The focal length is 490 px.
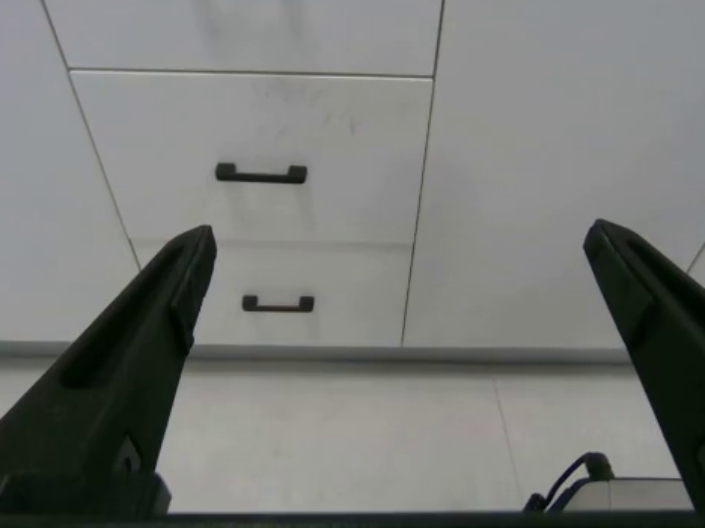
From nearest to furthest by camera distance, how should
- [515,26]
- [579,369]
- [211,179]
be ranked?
1. [515,26]
2. [211,179]
3. [579,369]

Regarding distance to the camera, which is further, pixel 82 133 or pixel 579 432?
pixel 579 432

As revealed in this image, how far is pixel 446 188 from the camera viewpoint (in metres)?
0.59

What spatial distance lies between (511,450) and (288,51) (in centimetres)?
65.5

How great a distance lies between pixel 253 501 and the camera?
0.71m

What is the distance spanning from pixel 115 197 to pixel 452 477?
1.991ft

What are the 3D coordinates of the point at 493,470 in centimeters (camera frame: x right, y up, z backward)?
(21.7, -31.6, -74.7)

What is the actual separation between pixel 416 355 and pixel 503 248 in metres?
0.29

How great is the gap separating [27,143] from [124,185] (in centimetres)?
10.5

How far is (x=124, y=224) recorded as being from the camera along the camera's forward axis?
2.057 feet

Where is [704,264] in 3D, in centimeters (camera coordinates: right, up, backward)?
(49.1, 0.0, -66.9)

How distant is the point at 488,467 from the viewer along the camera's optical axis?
29.49 inches

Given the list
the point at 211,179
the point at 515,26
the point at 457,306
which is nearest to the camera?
the point at 515,26

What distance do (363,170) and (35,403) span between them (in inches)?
20.35

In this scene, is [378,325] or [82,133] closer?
[82,133]

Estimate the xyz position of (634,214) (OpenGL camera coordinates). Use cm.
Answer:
(35.9, 6.3, -61.5)

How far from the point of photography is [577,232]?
2.071ft

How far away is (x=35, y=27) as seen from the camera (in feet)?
1.59

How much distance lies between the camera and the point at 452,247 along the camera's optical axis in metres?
0.65

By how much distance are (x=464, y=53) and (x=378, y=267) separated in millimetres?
291

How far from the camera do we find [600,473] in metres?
0.53

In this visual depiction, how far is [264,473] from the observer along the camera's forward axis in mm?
736

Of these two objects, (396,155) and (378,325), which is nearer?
(396,155)
